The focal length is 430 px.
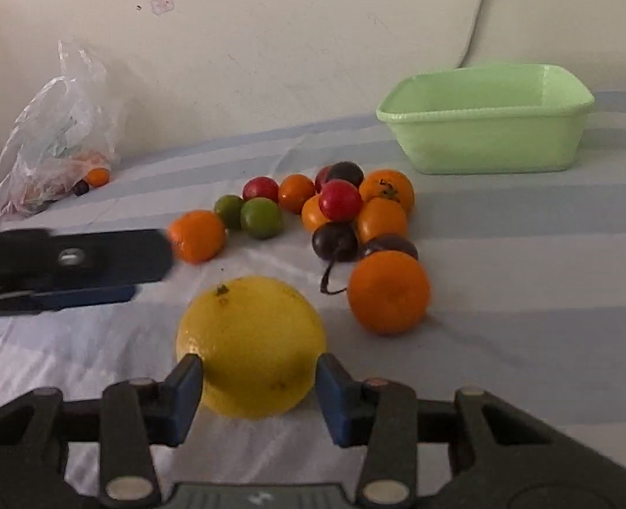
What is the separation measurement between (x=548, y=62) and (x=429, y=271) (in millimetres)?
389

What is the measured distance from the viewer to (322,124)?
0.525 m

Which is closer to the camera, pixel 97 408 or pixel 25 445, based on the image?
pixel 25 445

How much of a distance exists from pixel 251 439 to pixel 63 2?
68.6cm

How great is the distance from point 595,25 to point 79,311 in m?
0.620

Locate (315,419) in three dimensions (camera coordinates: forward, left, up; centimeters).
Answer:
(17.6, -0.2, -7.0)

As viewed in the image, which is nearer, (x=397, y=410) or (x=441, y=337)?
(x=397, y=410)

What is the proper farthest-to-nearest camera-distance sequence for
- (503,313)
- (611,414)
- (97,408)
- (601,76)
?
1. (601,76)
2. (503,313)
3. (611,414)
4. (97,408)

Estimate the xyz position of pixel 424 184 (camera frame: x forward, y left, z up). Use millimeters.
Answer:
(317, -84, 53)

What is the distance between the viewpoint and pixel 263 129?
1.946 feet

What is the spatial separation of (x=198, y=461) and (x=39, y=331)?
0.659 ft

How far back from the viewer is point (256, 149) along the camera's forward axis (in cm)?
49.8

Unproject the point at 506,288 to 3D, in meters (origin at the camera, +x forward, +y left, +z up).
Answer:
(0.207, -0.100, -0.017)

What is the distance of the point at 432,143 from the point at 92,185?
48.5cm

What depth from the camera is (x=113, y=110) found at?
1.931 feet

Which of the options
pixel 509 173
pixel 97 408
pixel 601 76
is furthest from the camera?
pixel 601 76

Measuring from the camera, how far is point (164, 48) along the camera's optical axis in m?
0.542

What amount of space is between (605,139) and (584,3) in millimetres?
217

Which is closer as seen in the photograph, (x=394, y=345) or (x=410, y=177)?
(x=394, y=345)

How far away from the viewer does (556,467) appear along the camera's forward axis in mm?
57

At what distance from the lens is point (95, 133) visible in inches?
22.80

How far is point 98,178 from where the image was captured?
566 mm

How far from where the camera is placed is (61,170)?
0.536 metres
